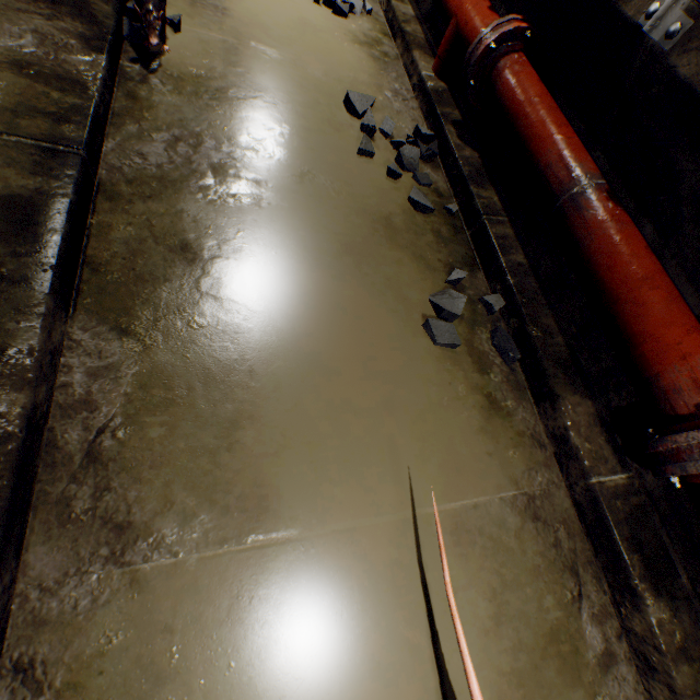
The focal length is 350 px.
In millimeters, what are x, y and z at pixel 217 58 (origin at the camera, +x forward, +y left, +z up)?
(1842, 699, 1534)

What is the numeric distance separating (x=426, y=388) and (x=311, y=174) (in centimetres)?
114

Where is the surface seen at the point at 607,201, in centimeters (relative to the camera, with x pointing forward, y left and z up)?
(132, -97, 56)

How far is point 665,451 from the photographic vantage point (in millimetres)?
1033

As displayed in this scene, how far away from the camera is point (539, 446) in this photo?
1.38m

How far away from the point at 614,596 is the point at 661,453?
0.53 meters

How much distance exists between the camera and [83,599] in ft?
2.59

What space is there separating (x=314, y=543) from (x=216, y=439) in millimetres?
407

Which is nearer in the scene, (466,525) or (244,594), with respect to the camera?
(244,594)

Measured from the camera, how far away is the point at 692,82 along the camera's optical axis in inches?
40.5

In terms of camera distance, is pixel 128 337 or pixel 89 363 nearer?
pixel 89 363

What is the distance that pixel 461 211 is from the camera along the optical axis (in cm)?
190

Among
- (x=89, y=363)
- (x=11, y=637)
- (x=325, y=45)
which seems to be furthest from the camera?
(x=325, y=45)

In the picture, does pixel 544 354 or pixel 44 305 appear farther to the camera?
pixel 544 354

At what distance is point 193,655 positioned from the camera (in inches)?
31.6

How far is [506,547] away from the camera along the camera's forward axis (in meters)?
1.15

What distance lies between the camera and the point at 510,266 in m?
1.63

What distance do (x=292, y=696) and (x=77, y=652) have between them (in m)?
0.49

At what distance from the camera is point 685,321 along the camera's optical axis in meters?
1.10

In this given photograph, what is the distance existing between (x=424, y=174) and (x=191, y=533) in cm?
192

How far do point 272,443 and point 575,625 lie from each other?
1121 millimetres

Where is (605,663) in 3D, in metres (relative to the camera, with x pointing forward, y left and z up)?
(1.09, -0.79, -0.97)

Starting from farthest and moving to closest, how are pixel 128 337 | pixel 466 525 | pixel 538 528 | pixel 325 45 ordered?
pixel 325 45 → pixel 538 528 → pixel 466 525 → pixel 128 337
